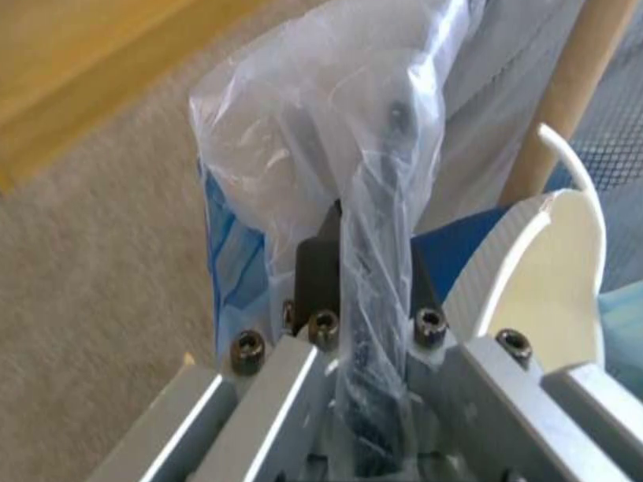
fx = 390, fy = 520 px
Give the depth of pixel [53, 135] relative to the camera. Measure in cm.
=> 45.5 centimetres
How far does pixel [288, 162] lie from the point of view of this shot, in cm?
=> 14.0 centimetres
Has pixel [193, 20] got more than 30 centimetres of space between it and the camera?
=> yes
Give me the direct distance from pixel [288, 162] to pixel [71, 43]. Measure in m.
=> 0.439 metres
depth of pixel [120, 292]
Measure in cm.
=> 45.4 centimetres
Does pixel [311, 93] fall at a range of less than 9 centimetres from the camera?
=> no
